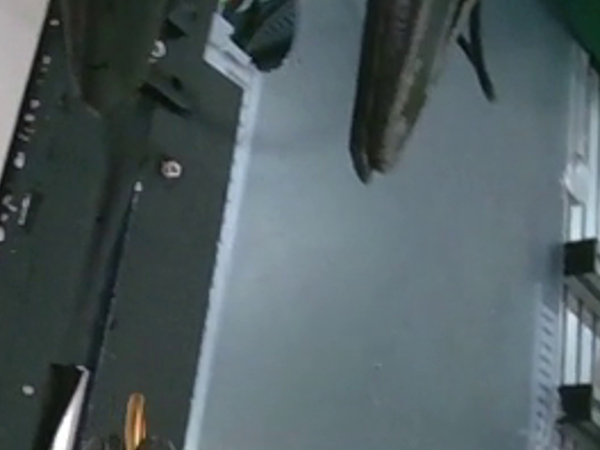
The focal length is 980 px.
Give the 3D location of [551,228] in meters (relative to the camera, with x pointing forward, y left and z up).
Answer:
(0.810, -0.191, -0.006)

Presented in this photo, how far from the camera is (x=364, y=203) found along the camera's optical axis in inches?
23.22

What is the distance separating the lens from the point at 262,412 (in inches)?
18.71

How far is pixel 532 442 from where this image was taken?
71.6 centimetres

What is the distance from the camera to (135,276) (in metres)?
0.420

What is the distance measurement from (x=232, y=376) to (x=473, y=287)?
0.266 metres

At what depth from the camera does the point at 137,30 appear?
0.149m

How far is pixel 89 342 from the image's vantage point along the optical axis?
393 millimetres

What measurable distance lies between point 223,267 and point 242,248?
1.8 cm

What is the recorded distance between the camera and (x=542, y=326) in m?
0.764

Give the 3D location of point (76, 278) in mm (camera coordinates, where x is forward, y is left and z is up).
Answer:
(393, 92, -22)

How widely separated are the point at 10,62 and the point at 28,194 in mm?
55

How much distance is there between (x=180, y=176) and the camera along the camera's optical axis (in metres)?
0.456

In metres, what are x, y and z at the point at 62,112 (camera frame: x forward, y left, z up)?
(0.405, 0.100, 0.047)

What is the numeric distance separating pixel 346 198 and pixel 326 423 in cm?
13.1

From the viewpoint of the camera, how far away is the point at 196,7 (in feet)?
1.578
